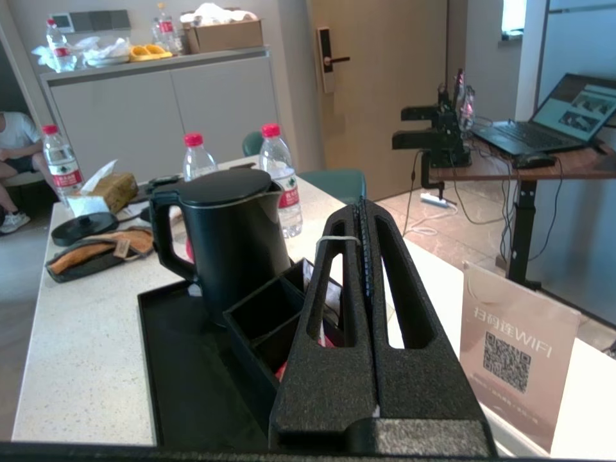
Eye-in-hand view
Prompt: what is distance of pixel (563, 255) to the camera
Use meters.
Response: 1.545 m.

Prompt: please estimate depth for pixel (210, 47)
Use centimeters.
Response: 203.5 cm.

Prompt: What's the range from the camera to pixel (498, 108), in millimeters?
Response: 3098 mm.

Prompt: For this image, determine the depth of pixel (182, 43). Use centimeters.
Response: 209.0 cm.

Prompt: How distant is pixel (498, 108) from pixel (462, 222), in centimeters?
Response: 122.2 cm.

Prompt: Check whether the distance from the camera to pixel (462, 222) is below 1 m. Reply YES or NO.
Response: NO.

